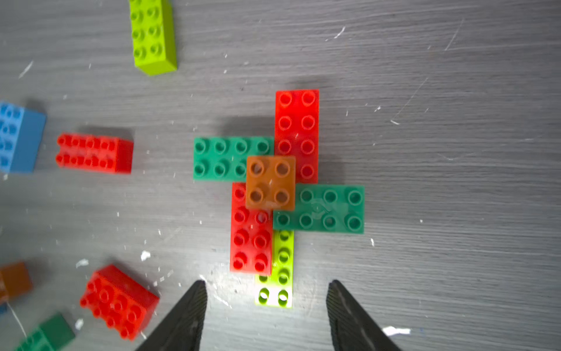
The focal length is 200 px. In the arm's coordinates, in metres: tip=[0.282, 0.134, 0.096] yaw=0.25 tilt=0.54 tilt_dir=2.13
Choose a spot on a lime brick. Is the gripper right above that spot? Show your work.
Lime brick: at (284, 261)
Where the gripper would land: (285, 249)
Offset right in the image ≈ -0.001 m
Offset up in the image ≈ -0.008 m
Image right, in the arm's axes = (cos(yaw), sin(yaw)) = (cos(0.25), sin(0.25)) = (0.969, 0.247)
Image up, in the arm's axes = (-sin(yaw), cos(yaw)) = (-0.247, 0.969)
Move = offset right × image right + offset up × image up = -0.001 × (0.969, 0.247) + (-0.008) × (-0.247, 0.969) = (0.001, -0.008) m
New position = tip + move = (0.282, 0.134) + (0.001, -0.008) = (0.283, 0.126) m
Distance to move = √(0.001² + (-0.008)²) = 0.008 m
Lined up (within 0.02 m)? 0.008 < 0.02, so yes
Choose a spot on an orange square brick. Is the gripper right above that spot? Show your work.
Orange square brick: at (270, 182)
Where the gripper would land: (285, 249)
Offset right in the image ≈ -0.006 m
Offset up in the image ≈ 0.049 m
Image right, in the arm's axes = (cos(yaw), sin(yaw)) = (cos(0.25), sin(0.25)) = (0.969, 0.247)
Image up, in the arm's axes = (-sin(yaw), cos(yaw)) = (-0.247, 0.969)
Move = offset right × image right + offset up × image up = -0.006 × (0.969, 0.247) + 0.049 × (-0.247, 0.969) = (-0.018, 0.046) m
New position = tip + move = (0.282, 0.134) + (-0.018, 0.046) = (0.264, 0.180) m
Distance to move = √((-0.018)² + 0.046²) = 0.049 m
Lined up (within 0.02 m)? 0.049 ≥ 0.02, so no
